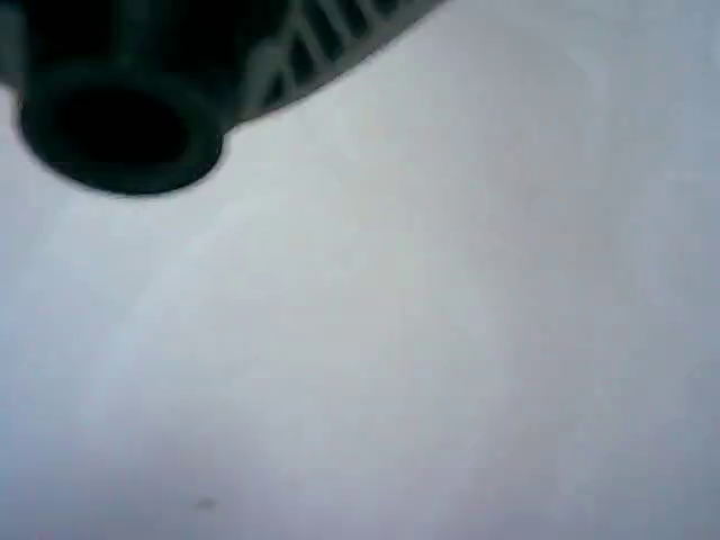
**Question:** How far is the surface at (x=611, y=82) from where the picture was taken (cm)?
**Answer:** ~15.9 cm.

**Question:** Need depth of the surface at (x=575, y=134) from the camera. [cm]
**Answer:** ~16.8 cm.

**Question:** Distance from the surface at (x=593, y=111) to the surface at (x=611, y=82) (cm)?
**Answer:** ~1.0 cm.

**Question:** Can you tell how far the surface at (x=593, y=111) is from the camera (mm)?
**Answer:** ~164 mm.

